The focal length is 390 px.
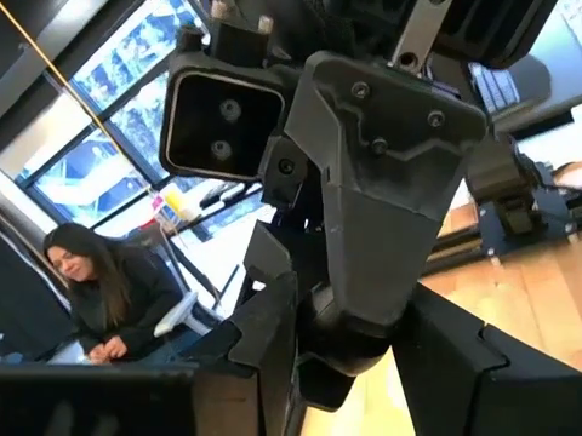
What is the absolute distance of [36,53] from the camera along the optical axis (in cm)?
326.0

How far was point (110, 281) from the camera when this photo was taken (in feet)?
5.27

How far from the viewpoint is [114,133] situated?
3663mm

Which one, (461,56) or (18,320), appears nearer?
(461,56)

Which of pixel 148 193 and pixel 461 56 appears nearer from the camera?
pixel 461 56

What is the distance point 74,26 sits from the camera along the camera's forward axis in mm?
3101

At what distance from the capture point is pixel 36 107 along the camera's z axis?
3.65 metres

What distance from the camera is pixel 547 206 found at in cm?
55.8

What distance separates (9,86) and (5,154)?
0.83 m

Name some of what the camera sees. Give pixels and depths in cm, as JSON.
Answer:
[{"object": "dark berry", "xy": [355, 355], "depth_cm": 9.0}]

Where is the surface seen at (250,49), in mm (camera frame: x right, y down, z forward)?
(-18, -77, 180)

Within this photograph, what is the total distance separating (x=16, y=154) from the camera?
3965 millimetres

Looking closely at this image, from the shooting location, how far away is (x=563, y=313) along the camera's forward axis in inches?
17.81

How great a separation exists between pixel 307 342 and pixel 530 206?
56.2 cm

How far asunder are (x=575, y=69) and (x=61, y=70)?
12.428ft

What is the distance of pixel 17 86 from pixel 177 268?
282.1cm

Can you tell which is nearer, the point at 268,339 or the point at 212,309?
the point at 268,339

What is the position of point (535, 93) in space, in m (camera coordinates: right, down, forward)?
(0.482, -0.245, 0.749)
